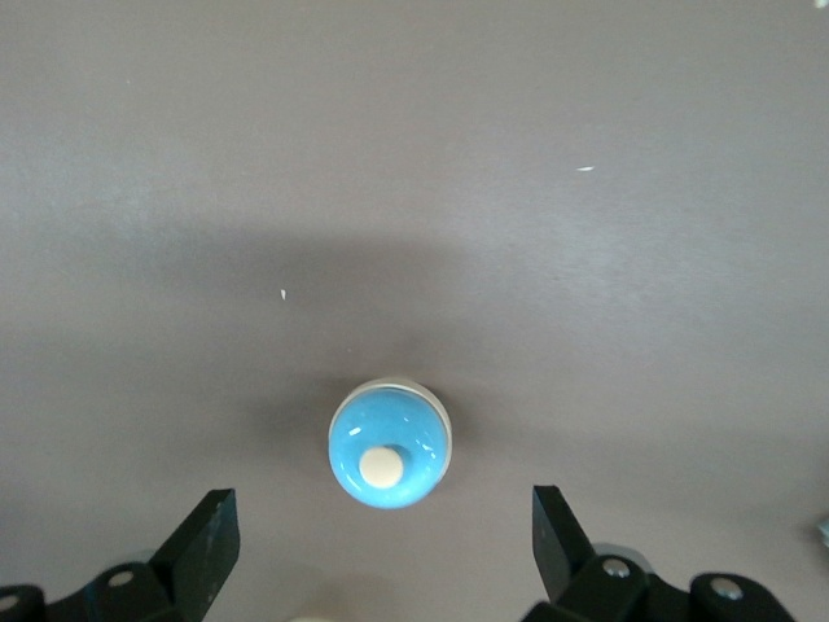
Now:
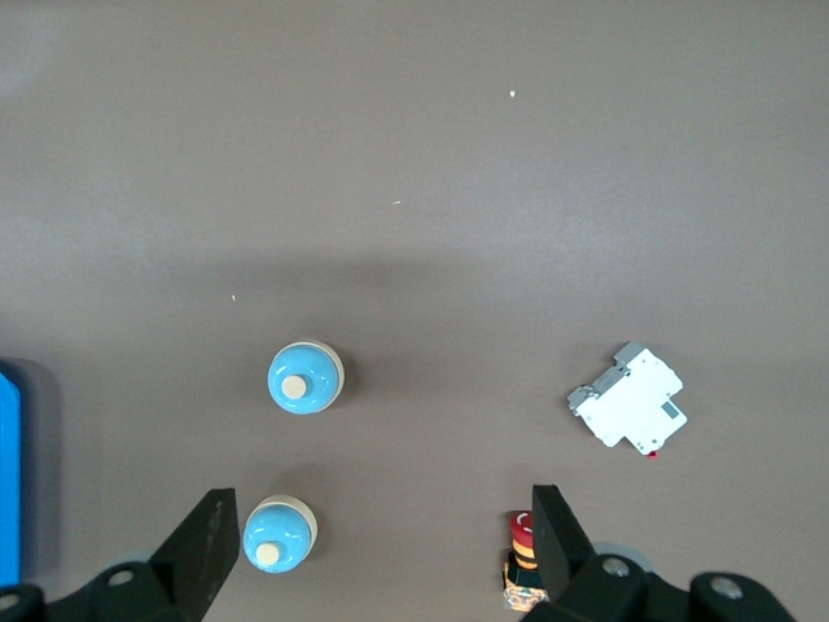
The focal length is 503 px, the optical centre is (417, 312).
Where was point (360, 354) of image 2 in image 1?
[483, 412]
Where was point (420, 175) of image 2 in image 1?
[631, 127]
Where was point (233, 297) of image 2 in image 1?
[283, 292]
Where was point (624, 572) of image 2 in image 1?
on the gripper
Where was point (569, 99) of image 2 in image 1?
out of view
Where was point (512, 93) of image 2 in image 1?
[819, 1]
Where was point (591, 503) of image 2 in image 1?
out of view
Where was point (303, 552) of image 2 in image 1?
out of view
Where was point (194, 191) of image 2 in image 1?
[241, 107]
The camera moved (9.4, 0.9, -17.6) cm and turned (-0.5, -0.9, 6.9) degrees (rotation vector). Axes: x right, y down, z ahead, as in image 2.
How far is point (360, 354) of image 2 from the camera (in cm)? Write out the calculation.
In image 1: (483, 412)
Lens distortion: small
Corrected for the turn = (483, 412) rotated by (0.5, 0.9, -6.9) degrees = (502, 399)
Disparity in x = 502 - 360 = 142 px
Pixels from centre = 502 - 417 = 85 px
Depth = (focal length · move right - pixels from centre · move ahead) / disparity = (503 · 9.4 - 85 · (-17.6)) / 142 = (4728.2 - (-1496)) / 142 = 6224.2 / 142 = 43.8 cm
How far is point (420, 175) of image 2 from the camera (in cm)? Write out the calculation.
In image 1: (631, 127)
Lens distortion: small
Corrected for the turn = (631, 127) rotated by (0.5, 0.9, -6.9) degrees = (617, 96)
Disparity in x = 617 - 420 = 197 px
Pixels from centre = 617 - 417 = 200 px
Depth = (focal length · move right - pixels from centre · move ahead) / disparity = (503 · 9.4 - 200 · (-17.6)) / 197 = (4728.2 - (-3520)) / 197 = 8248.2 / 197 = 41.9 cm
